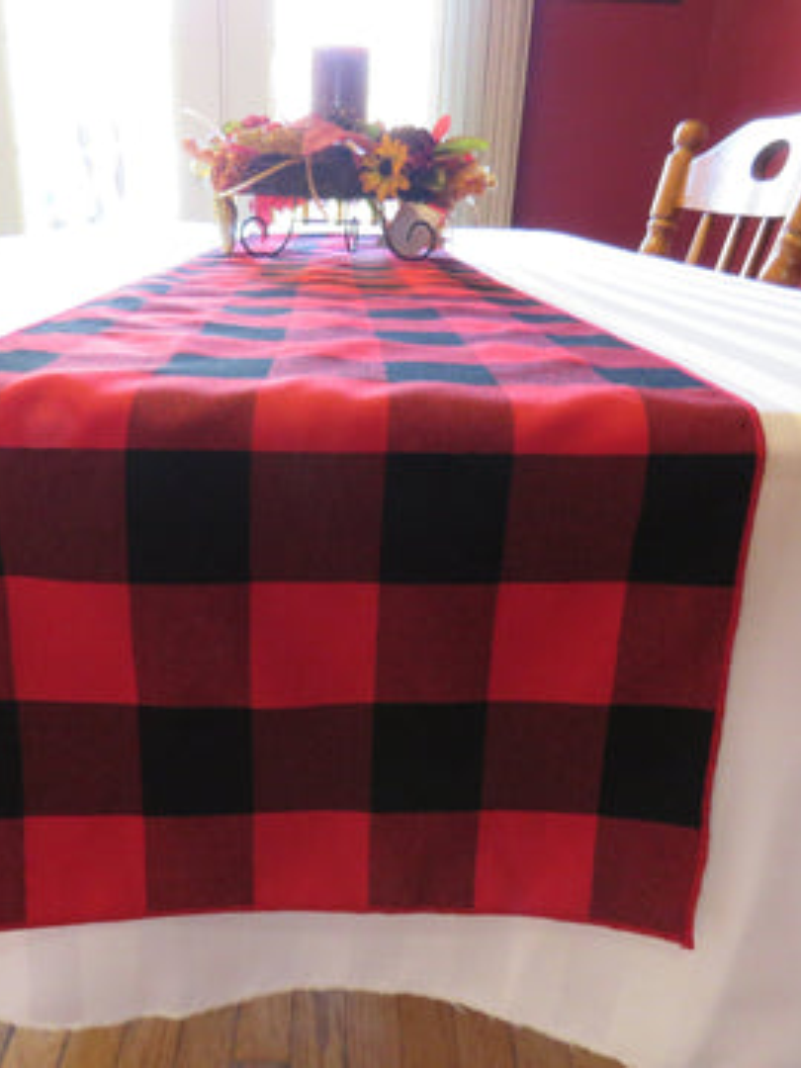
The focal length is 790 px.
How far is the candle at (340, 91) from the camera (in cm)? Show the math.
Edge pixels: (345, 45), (345, 127)
Real size ≈ 11.2 cm
Apparent size = 127 - 45 = 82 px
Distance from the camera = focal length * real size / apparent size = 790 * 11.2 / 82 = 107.9 cm
